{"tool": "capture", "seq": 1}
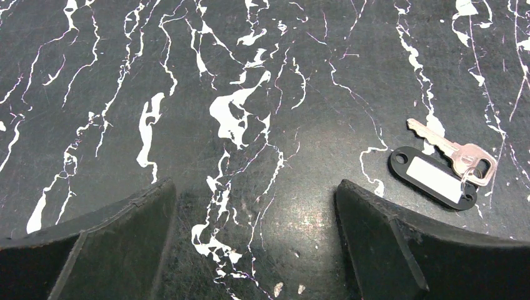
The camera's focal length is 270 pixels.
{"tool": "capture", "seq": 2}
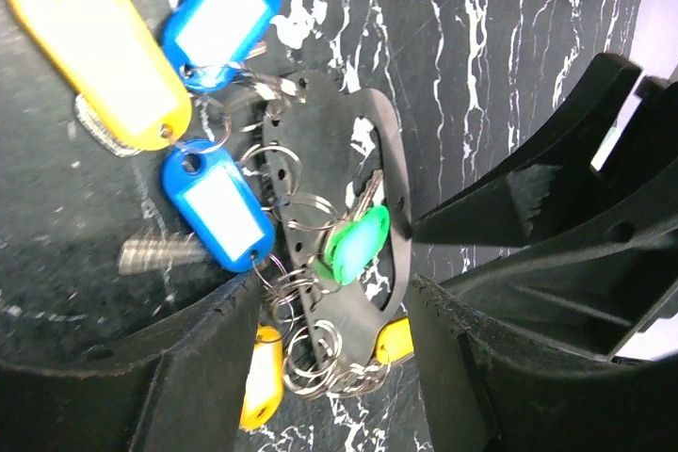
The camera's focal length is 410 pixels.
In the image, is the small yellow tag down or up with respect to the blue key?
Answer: Up
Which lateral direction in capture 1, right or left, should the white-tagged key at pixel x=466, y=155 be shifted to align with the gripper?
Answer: Left
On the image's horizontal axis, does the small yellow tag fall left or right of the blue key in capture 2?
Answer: Left
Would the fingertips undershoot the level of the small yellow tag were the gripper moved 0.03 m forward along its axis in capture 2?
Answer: No
